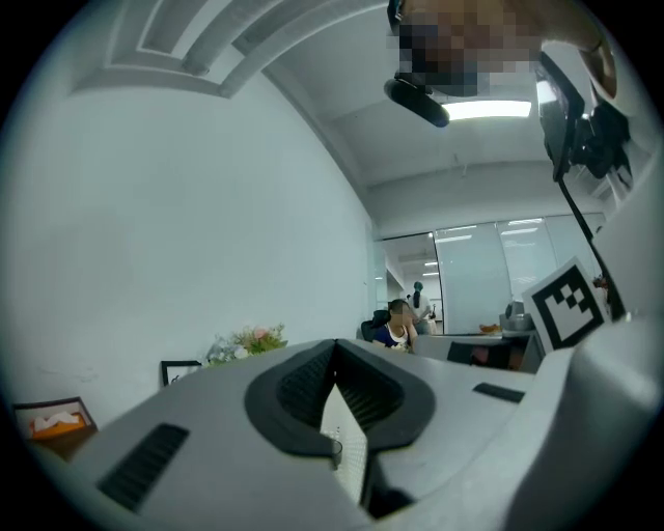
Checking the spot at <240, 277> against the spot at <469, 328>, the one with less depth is the spot at <240, 277>.
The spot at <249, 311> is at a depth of 49.2cm.
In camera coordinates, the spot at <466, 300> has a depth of 175.1cm.
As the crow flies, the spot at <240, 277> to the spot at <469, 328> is 263.4cm.
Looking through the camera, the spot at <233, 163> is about 45.4cm away.
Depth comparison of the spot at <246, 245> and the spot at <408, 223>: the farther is the spot at <408, 223>.
